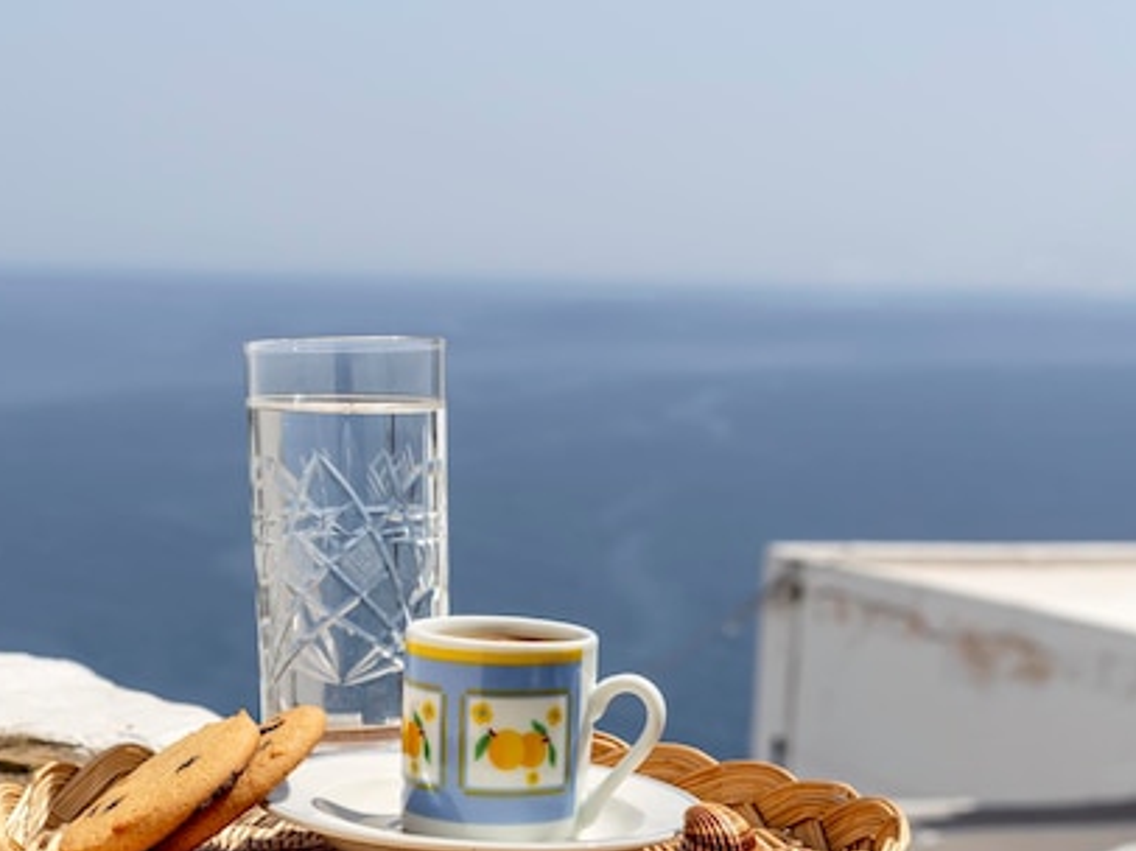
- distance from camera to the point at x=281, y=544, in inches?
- That's 43.6 in.
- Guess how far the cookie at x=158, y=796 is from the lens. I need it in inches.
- Looks like 39.4 in.
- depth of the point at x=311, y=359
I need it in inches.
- 43.0 in.
